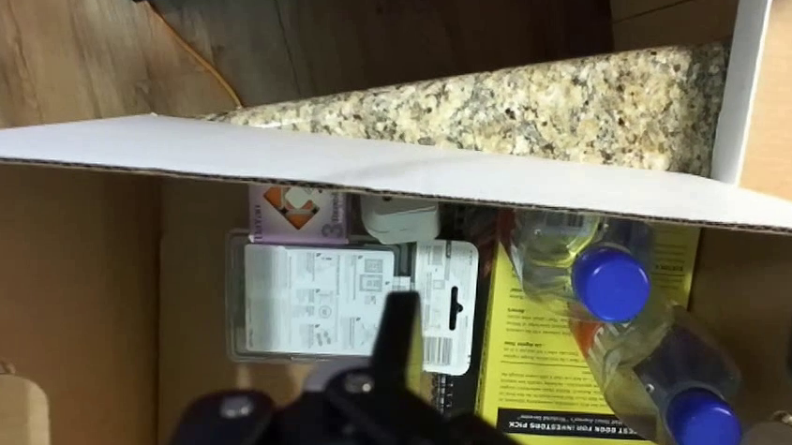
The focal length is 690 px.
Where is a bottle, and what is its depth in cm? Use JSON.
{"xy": [664, 372], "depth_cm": 34.5}
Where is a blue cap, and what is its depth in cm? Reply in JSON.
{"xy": [702, 422], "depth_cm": 30.8}
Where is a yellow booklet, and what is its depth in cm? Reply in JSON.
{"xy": [540, 400], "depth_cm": 49.7}
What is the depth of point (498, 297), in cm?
47.8
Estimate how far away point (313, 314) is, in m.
0.488
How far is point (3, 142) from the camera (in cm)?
25.4
